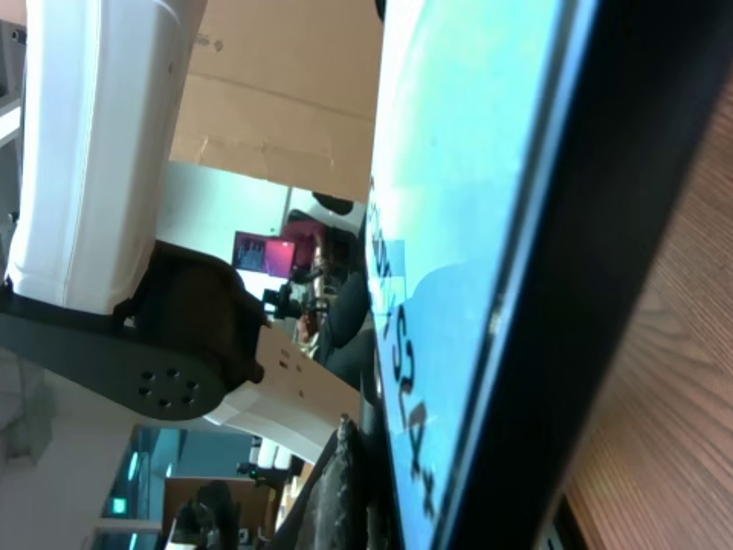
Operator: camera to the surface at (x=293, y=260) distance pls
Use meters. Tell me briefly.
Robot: 3.58 meters from the camera.
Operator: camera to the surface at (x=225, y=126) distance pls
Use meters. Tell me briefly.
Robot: 0.88 meters from the camera.
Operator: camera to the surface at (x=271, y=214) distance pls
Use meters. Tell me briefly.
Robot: 3.91 meters from the camera.
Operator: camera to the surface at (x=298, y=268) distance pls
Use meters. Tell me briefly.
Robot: 3.57 meters from the camera.
